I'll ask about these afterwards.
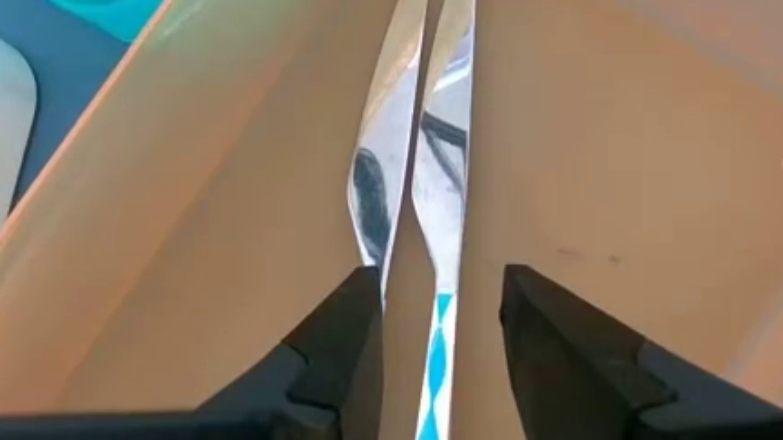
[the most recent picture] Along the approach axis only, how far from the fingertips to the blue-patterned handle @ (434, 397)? Approximately 4.9 cm
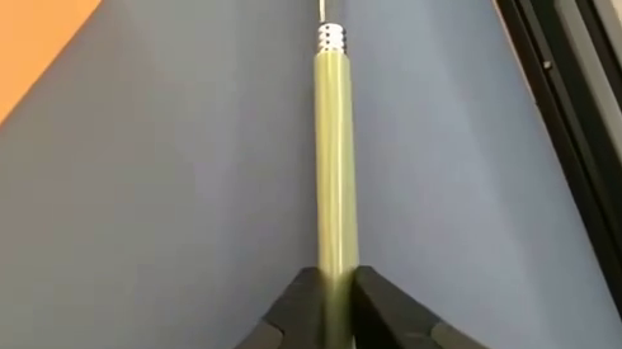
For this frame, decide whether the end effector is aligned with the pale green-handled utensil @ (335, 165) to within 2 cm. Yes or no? No
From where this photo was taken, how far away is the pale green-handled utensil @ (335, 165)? Approximately 10.0 cm
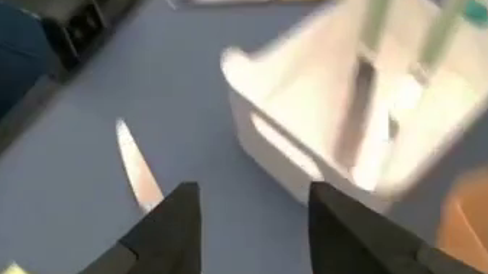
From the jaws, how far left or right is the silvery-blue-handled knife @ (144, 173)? 5.7 cm to the left
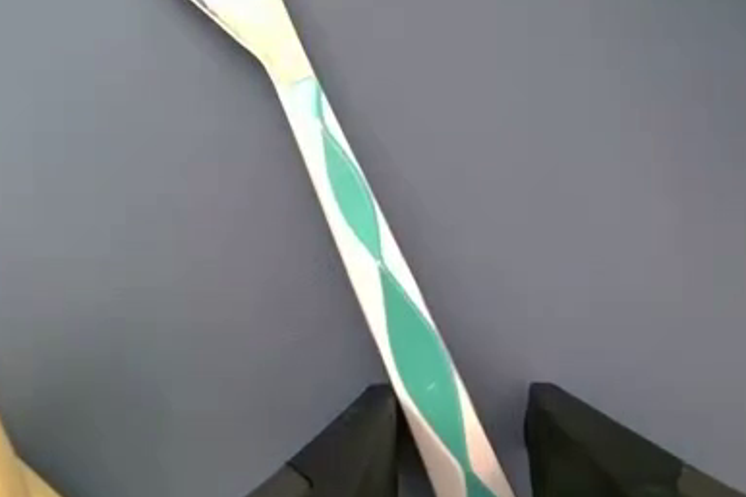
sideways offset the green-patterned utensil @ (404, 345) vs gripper 1.0 cm to the left
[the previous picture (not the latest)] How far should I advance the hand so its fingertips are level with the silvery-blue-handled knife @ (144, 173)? Approximately 22.3 cm
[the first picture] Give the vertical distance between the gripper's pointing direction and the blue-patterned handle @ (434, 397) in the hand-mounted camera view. 6.1 cm down
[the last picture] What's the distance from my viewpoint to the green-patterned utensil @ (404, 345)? Approximately 10.3 cm
